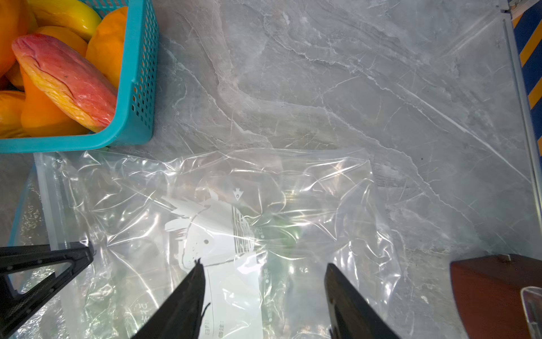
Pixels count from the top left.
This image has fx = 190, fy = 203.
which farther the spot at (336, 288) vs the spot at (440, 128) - the spot at (440, 128)
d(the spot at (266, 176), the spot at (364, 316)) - 21.9 centimetres
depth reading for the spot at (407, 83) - 30.8 centimetres
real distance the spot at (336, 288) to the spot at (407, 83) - 35.0 centimetres
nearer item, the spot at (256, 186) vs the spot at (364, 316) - the spot at (364, 316)
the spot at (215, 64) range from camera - 31.0 centimetres
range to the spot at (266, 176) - 27.7 centimetres
